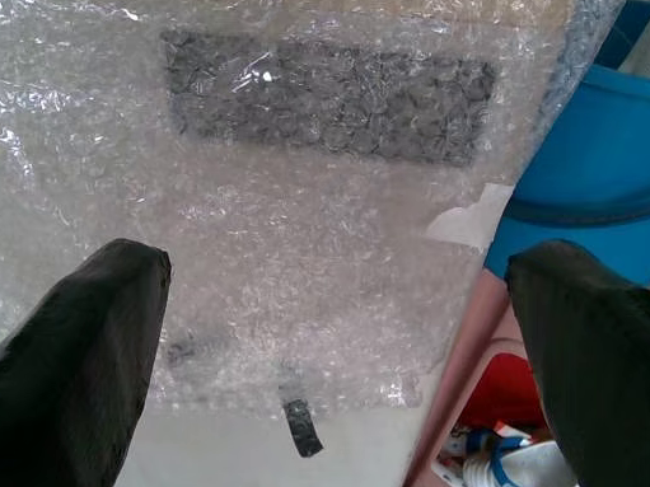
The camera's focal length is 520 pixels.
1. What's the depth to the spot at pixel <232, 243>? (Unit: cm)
It's 21.9 cm away.
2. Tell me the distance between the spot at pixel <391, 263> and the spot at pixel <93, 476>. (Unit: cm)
That's roughly 16.3 cm.
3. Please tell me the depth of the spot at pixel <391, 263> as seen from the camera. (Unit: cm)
21.9 cm or so.
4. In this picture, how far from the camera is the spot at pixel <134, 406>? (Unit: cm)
The depth is 8.6 cm.
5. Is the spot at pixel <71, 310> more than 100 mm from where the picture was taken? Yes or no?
no
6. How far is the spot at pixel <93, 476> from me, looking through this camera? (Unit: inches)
About 2.7 in from the camera.
